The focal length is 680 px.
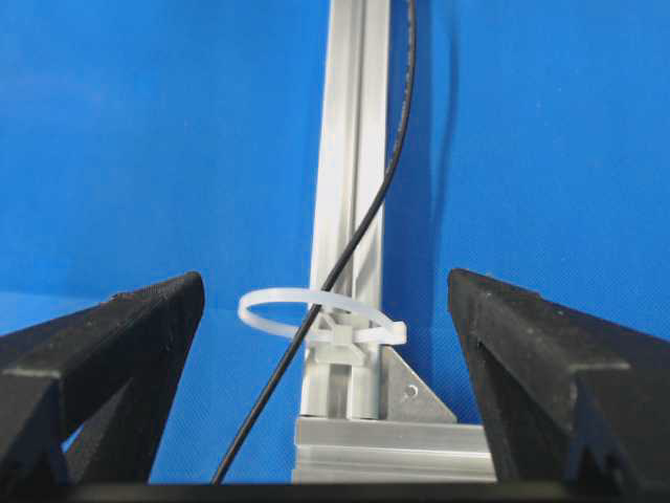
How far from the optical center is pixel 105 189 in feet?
1.094

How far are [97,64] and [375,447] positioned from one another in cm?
25.5

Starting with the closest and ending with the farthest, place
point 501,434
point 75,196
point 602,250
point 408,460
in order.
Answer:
point 501,434 < point 408,460 < point 602,250 < point 75,196

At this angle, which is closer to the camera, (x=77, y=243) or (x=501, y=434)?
(x=501, y=434)

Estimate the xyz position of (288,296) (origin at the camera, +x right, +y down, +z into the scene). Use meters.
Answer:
(-0.014, 0.011, 0.218)

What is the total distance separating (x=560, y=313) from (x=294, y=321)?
0.644 ft

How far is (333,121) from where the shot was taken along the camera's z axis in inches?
12.14

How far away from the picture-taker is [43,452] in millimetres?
79

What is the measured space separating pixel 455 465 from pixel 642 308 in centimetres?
11.3

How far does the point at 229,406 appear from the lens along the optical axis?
0.284m

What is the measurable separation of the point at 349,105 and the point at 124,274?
12.9 cm

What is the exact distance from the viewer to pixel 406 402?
0.257 meters

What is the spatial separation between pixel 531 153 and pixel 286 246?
12.6 centimetres

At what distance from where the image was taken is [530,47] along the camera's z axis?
355 mm

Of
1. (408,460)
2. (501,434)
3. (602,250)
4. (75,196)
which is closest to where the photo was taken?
(501,434)

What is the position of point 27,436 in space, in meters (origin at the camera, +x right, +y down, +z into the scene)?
(-0.033, 0.019, 0.075)

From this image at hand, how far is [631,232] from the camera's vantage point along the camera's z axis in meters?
0.307

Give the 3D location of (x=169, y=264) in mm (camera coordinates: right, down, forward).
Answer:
(-75, 2, 314)

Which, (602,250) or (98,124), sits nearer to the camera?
(602,250)

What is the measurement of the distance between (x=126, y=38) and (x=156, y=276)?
14.8 cm

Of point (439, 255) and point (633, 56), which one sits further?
point (633, 56)

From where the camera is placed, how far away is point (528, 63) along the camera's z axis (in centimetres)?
35.1

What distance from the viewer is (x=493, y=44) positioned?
357 millimetres
